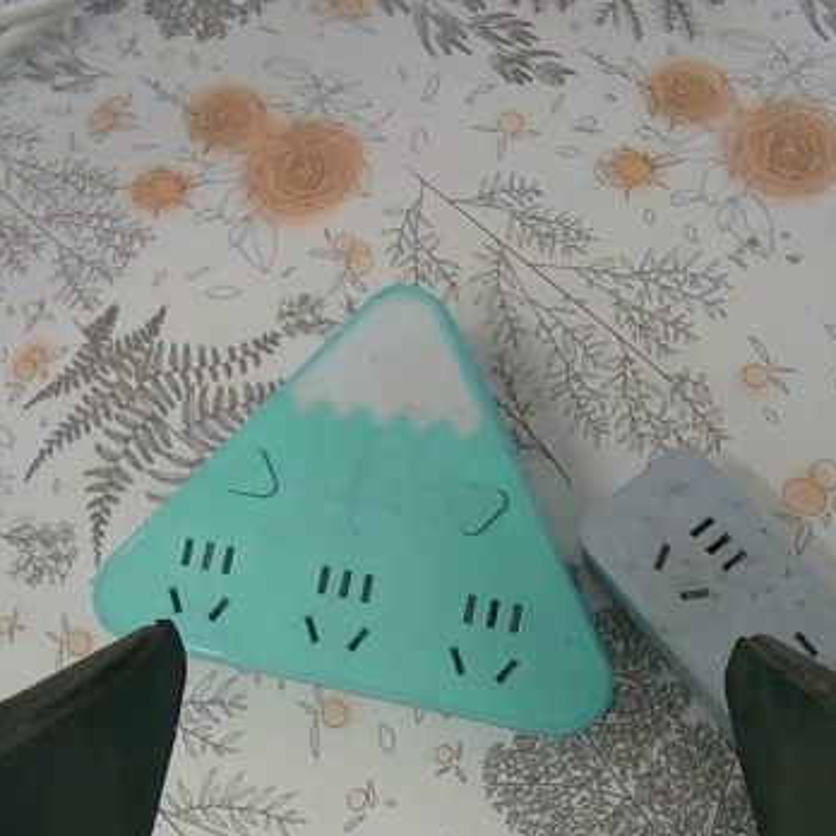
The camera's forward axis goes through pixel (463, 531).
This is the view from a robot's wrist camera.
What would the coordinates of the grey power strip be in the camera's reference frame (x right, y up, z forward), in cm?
(7.7, -1.1, 25.6)
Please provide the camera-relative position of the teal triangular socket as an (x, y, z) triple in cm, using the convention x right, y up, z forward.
(-2.8, -0.5, 26.2)
